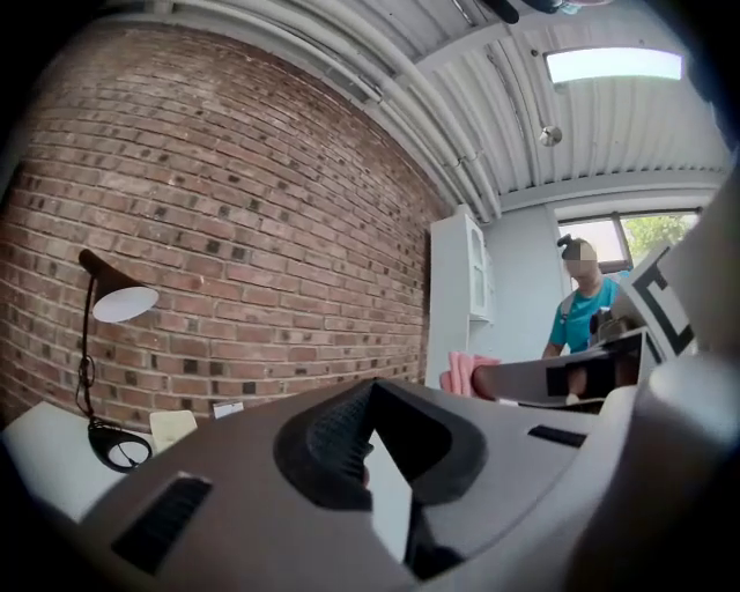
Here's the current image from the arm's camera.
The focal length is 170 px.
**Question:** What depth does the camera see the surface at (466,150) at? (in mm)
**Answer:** It's roughly 1050mm from the lens.

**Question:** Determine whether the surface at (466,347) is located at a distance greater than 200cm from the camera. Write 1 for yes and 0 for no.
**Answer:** 0

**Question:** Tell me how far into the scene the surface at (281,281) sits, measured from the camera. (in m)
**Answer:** Its depth is about 0.547m.

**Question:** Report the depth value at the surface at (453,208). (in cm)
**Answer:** It's 186.1cm away.

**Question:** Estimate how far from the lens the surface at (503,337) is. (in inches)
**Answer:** Maybe 65.2in.

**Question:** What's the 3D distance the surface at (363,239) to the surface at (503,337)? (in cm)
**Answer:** Around 188.7cm.

